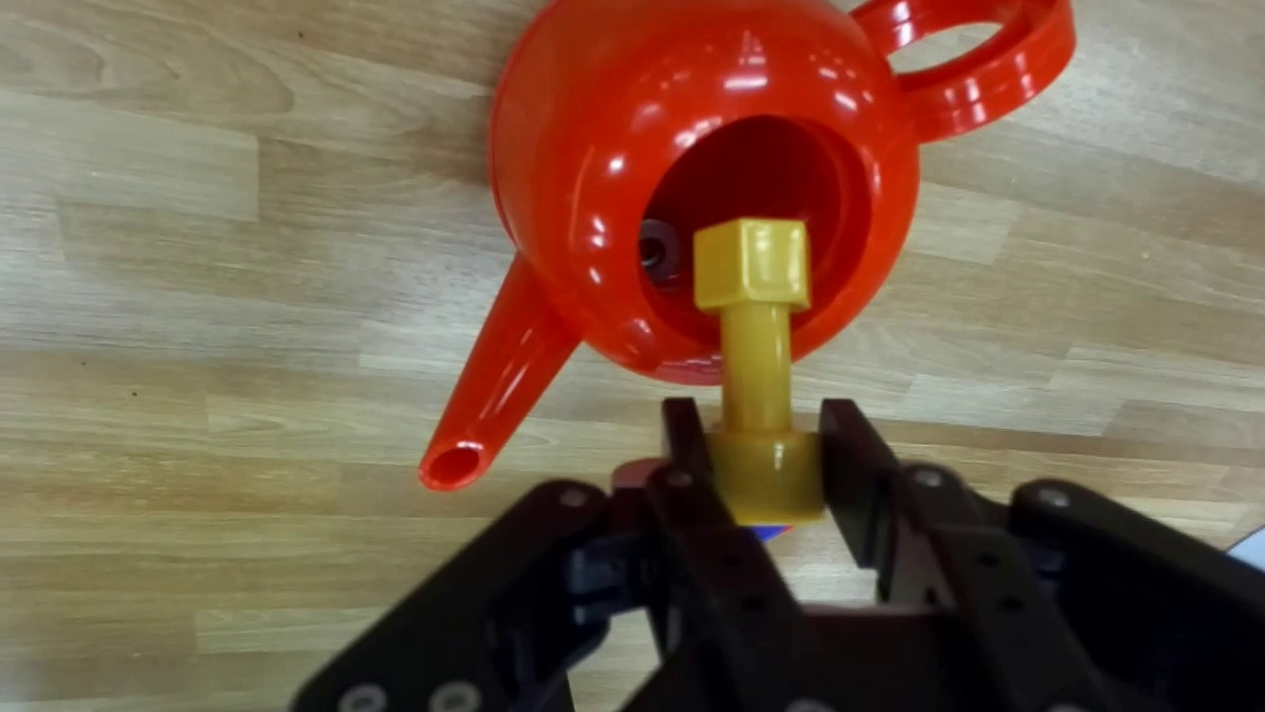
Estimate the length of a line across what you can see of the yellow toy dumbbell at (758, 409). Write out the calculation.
Real span ≈ 6.6 cm
Endpoints: (747, 217), (766, 523)
Span in the image = √((766 - 747)² + (523 - 217)²) = 307 px
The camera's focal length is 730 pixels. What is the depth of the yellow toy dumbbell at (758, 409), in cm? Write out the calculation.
Distance = focal length × real span / span in the image = 730 × 6.6 / 307 = 15.7 cm
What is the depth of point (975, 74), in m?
0.152
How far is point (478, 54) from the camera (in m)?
0.205
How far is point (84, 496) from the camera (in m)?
0.251
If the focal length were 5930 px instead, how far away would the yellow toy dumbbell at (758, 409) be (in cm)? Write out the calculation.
Distance = focal length × real span / span in the image = 5930 × 6.6 / 307 = 127.5 cm
